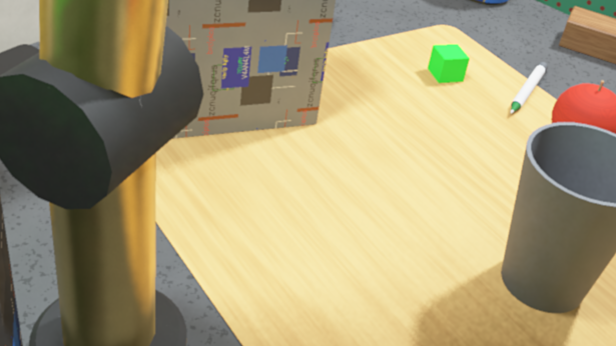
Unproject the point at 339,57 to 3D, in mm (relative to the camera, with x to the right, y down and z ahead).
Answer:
(32, -117, 804)

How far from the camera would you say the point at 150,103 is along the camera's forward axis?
1.132 ft

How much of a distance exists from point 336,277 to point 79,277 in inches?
8.27

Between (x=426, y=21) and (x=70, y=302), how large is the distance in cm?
59.3

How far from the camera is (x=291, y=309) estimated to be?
533mm

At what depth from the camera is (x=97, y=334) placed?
0.424 metres

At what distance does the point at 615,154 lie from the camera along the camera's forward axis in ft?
1.783

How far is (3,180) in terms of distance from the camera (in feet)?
1.974

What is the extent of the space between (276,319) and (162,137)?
20.3 centimetres

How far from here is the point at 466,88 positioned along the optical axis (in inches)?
30.98

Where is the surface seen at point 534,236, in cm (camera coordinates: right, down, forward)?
(15.0, 4.2, 52.2)

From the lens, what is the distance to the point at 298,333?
1.699 feet

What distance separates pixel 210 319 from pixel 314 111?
23.9 cm

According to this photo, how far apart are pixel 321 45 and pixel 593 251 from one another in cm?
27.5

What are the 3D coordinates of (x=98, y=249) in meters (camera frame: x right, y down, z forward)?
(-0.100, 0.036, 0.386)

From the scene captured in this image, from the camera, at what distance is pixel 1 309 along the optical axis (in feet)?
1.087

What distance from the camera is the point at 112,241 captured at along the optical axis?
1.262ft

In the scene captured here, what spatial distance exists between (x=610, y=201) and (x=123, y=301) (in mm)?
342
